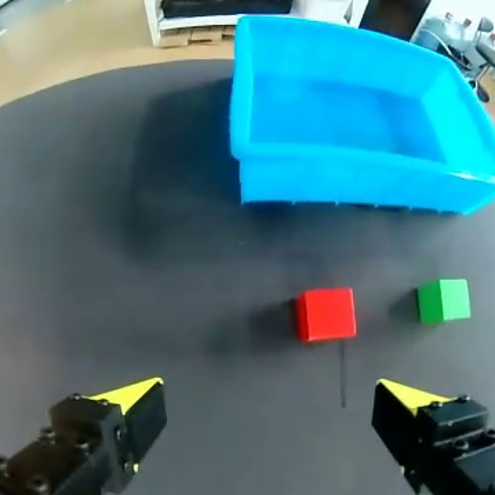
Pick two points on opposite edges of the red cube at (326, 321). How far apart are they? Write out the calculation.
Physical size ≈ 3.2 cm
Opposite edges: (323, 288), (328, 341)
Size in pixels = √((328 - 323)² + (341 - 288)²) = 53 px
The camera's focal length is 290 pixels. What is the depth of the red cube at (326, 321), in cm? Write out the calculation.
Depth = focal length · physical size / size in pixels = 290 · 3.2 / 53 = 17.5 cm
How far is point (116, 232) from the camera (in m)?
0.198
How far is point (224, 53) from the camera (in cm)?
116.2
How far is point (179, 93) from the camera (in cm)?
23.3
